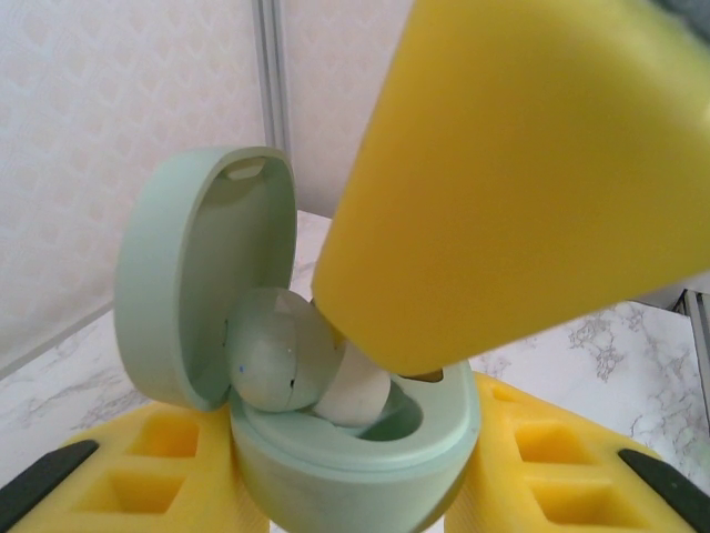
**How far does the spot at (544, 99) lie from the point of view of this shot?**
about 3.0 cm

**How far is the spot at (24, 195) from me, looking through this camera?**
about 48.5 cm

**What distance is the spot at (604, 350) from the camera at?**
about 53.6 cm

